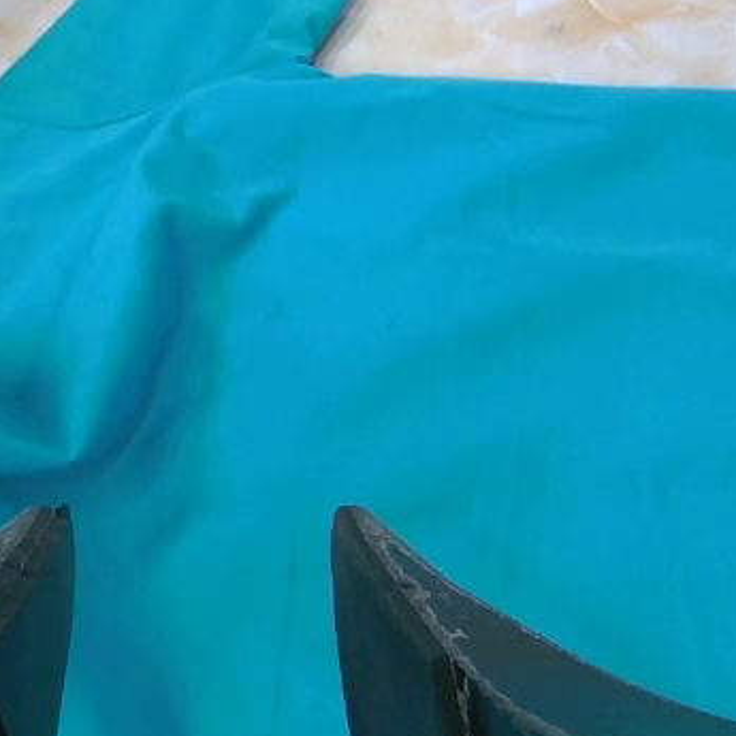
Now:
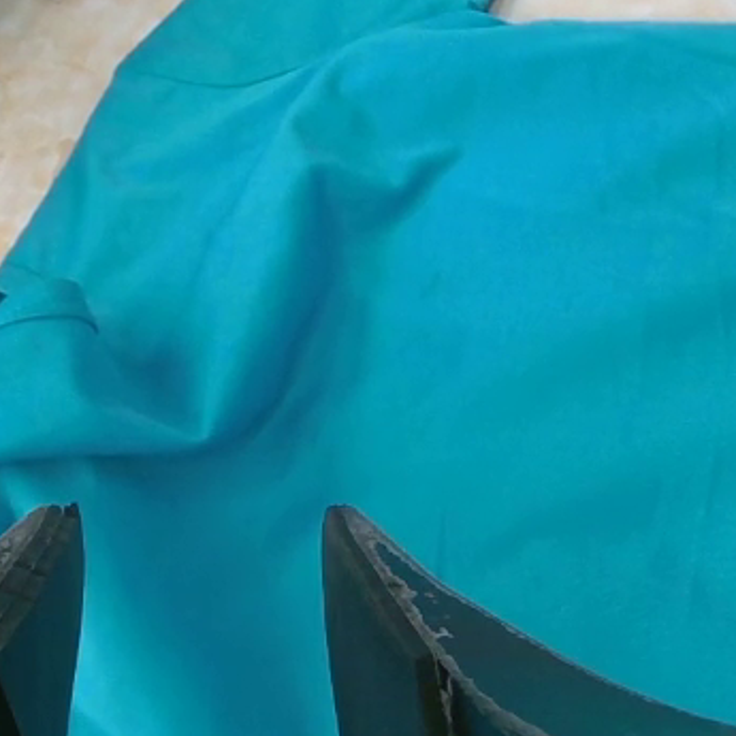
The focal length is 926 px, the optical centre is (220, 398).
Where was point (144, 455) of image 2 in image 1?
[17, 476]
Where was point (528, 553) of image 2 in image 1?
hidden
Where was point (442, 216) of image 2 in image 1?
[281, 248]
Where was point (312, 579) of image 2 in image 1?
[178, 583]
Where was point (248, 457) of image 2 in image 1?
[114, 474]
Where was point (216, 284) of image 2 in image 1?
[78, 315]
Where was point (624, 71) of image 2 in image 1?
[431, 120]
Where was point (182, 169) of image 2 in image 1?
[38, 206]
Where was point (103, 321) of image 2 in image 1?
out of view
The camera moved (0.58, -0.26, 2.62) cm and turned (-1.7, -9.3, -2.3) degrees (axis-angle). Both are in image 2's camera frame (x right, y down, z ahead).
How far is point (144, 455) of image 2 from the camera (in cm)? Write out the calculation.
In image 1: (17, 476)
Lens distortion: small
With the camera's turn undone = (17, 476) rotated by (1.7, 9.3, 2.3) degrees = (168, 442)
Disparity in x = 168 − 144 = 24 px
Pixels from centre = 168 − 220 = -52 px
Depth = (focal length × move right − pixels from centre × move ahead) ÷ disparity = (926 × 0.58 − (-52) × 2.62) ÷ 24 = (537.08 − (-136.24)) ÷ 24 = 673.32 ÷ 24 = 28.1 cm
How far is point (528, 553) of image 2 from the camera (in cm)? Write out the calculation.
In image 1: hidden, so can't triangulate
Estimated depth ≈ 27.6 cm
